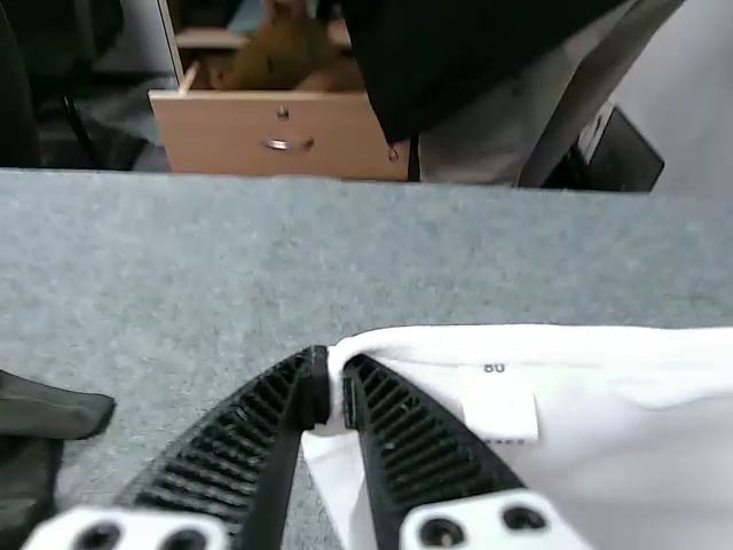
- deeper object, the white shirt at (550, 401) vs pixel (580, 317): Pixel (580, 317).
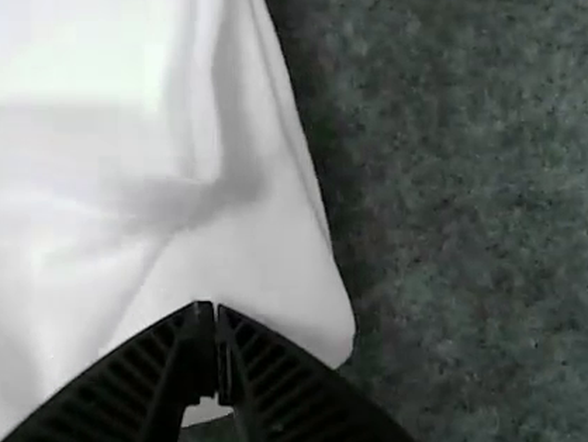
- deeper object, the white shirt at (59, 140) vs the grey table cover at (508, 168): The grey table cover.
